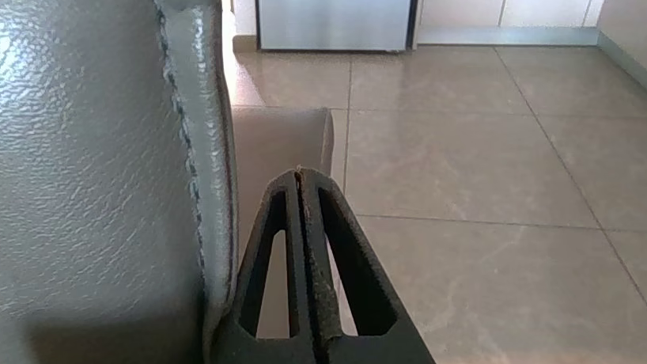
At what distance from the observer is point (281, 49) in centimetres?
223.9

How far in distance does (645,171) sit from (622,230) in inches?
11.78

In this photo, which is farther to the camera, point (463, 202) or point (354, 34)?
point (354, 34)

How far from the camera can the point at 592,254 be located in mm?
1207

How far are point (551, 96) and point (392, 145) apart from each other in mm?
653

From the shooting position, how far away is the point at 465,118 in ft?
5.658

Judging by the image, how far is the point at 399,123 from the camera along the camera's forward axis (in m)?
1.694

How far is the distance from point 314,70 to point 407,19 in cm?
43.9

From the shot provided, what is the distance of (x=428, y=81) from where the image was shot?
6.424 feet

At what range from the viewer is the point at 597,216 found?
1.315 metres

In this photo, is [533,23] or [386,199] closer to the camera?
[386,199]

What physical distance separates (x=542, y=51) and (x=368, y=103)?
0.852 metres

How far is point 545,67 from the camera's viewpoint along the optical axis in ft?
6.731

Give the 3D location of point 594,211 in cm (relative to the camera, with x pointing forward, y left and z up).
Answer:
(133.2, -66.1, -7.5)

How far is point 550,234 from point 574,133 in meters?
0.523

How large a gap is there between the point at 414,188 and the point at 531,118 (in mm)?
575

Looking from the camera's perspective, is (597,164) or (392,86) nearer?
(597,164)

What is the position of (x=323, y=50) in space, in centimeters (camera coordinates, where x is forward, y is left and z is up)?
(224.7, 0.3, 57.1)

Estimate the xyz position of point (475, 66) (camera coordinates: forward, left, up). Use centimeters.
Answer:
(207.8, -58.4, 44.8)

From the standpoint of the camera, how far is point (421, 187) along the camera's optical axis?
140.3 cm

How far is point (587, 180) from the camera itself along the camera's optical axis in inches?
56.70
